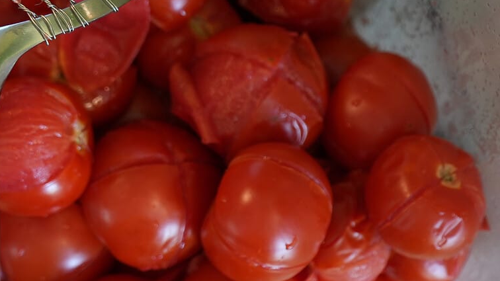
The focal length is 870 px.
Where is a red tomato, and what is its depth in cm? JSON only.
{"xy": [251, 88], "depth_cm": 32.5}
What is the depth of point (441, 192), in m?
0.296
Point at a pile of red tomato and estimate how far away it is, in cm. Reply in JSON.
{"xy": [195, 139], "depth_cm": 34.0}
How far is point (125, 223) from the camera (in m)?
0.309
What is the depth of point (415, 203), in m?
0.296
